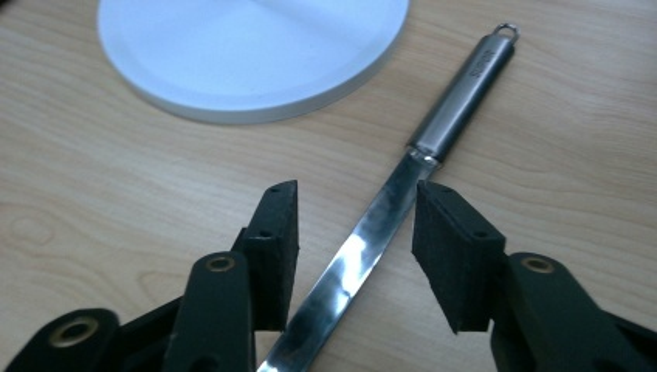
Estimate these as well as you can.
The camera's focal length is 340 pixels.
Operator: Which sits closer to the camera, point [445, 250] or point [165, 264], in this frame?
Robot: point [445, 250]
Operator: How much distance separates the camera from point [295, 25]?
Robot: 8.3 inches
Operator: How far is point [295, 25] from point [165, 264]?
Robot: 6.2 inches
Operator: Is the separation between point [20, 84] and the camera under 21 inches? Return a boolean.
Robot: true
